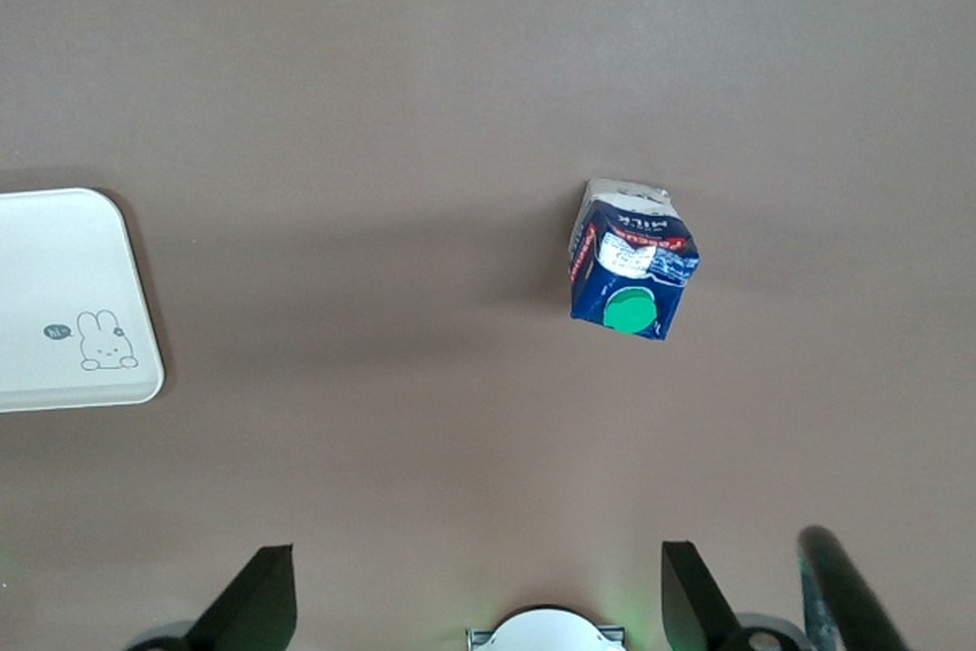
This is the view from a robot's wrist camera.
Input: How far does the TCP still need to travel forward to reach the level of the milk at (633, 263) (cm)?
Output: About 23.6 cm along the axis.
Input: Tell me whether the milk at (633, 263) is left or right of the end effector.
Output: Right, judging by the image.
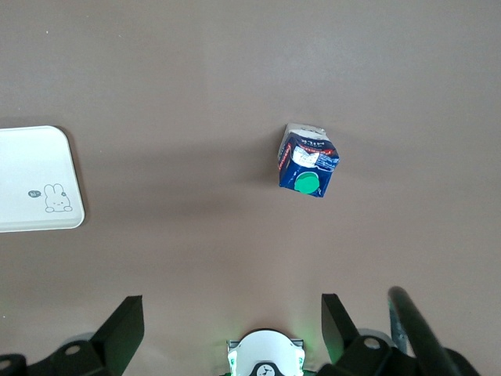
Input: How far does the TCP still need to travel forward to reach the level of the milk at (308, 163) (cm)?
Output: About 25.4 cm along the axis.
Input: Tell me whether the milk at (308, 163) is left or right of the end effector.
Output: Right, judging by the image.
